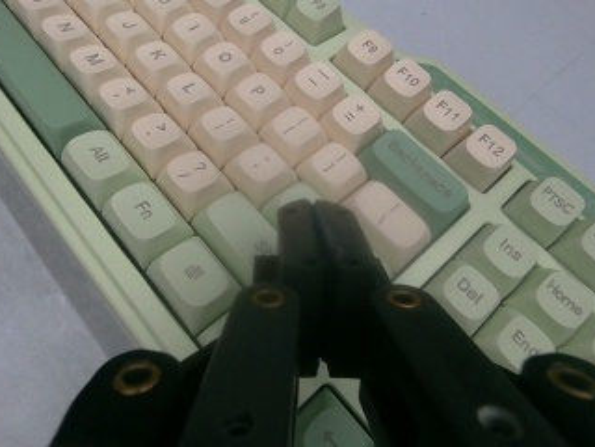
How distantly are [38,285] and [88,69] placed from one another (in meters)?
0.072

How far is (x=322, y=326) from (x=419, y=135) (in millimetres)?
91

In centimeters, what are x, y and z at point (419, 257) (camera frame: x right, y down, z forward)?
(3.7, 1.1, 12.6)

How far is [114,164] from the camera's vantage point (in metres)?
0.116

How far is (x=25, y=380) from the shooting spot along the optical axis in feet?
0.359

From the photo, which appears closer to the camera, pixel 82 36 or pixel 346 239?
pixel 346 239

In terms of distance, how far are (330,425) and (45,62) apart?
0.463 feet

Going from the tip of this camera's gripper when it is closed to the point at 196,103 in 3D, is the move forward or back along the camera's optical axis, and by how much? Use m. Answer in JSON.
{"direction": "forward", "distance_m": 0.019}

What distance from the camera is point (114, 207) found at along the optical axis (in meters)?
0.110

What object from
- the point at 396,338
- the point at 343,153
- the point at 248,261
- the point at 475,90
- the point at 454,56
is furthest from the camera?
the point at 454,56

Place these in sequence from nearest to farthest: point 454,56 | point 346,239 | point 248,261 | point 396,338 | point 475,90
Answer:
point 396,338
point 346,239
point 248,261
point 475,90
point 454,56

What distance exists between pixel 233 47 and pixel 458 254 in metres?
0.105

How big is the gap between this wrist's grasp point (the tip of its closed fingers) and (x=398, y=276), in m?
0.030

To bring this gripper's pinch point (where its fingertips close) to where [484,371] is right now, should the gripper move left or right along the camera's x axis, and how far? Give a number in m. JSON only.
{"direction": "right", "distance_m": 0.023}

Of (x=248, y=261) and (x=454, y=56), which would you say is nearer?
(x=248, y=261)

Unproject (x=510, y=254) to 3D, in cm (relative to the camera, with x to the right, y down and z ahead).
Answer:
(6.3, 0.9, 12.3)

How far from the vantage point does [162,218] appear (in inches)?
4.38

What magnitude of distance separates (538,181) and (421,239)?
48mm

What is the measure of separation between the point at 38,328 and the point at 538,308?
0.479 feet

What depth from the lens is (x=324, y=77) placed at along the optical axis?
0.471 ft

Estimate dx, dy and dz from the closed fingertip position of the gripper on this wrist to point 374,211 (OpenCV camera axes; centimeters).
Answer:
(2.0, -1.0, 1.1)

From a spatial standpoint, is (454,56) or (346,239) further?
(454,56)

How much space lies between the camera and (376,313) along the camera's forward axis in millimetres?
71

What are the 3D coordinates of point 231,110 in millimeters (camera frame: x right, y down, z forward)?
(-22, -37, 133)

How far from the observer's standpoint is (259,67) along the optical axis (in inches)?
5.83

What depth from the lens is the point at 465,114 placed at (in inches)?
5.58

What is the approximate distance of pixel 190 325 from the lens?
104 millimetres
